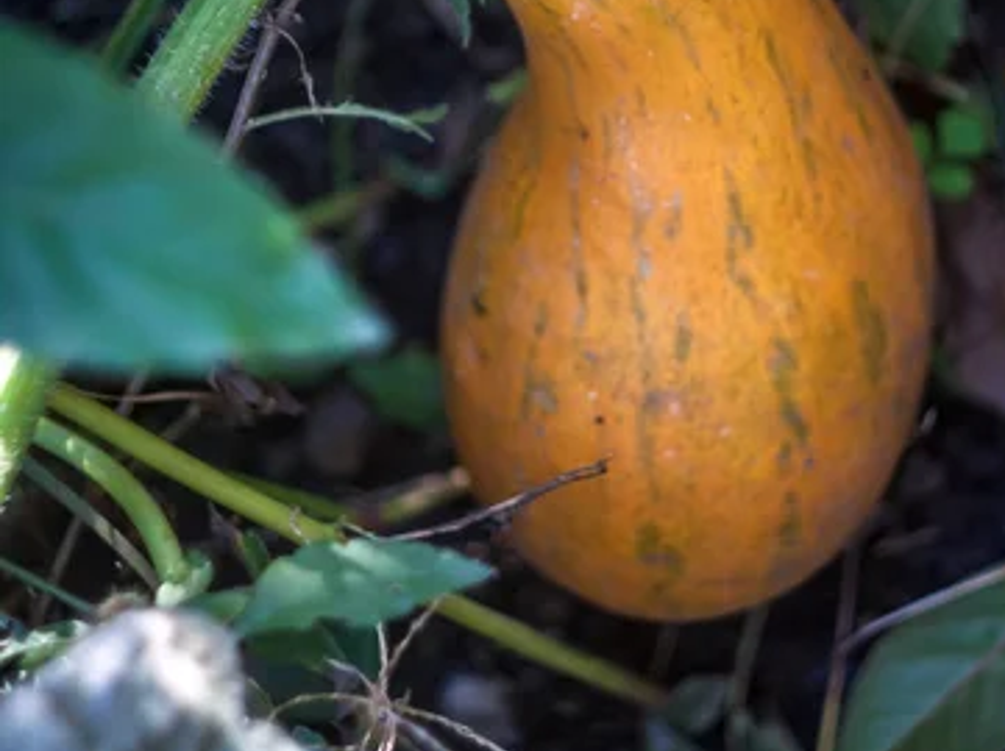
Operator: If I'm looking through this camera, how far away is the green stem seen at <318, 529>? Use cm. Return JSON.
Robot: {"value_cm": 70.0}
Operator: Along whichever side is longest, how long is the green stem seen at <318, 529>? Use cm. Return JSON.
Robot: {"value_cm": 16.8}
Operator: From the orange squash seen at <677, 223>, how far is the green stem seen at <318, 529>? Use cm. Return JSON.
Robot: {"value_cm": 11.7}
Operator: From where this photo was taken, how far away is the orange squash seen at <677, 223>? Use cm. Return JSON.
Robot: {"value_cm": 73.0}
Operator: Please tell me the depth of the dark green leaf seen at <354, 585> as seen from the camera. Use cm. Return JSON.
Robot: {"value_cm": 64.1}
